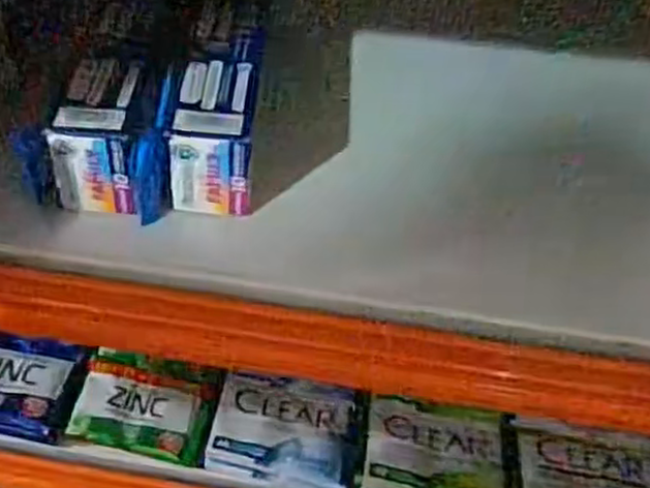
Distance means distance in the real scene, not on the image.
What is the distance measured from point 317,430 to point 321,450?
0.015 meters

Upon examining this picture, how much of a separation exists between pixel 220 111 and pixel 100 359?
0.241 m

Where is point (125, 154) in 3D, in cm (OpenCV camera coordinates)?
(-8.8, -4.0, 31.5)

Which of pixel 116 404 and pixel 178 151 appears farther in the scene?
pixel 116 404

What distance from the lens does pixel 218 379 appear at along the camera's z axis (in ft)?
1.608

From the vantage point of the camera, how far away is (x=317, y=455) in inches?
17.92

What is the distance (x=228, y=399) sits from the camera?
480 mm

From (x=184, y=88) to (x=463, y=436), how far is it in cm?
28.9

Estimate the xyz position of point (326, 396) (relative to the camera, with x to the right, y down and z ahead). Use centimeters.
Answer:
(0.0, 10.3, 49.4)

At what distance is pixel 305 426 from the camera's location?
1.542ft

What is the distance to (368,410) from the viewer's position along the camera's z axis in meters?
0.487

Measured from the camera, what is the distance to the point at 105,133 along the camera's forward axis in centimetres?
31.1

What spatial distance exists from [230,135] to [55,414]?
0.826 ft

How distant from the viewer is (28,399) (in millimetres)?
461

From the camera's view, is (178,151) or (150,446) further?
(150,446)

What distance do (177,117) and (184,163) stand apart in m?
0.021

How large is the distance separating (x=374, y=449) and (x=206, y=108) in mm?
245

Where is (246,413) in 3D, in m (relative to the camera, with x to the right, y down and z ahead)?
(-0.052, 0.112, 0.474)

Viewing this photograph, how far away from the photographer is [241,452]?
0.456 m

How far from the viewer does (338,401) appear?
0.490 meters
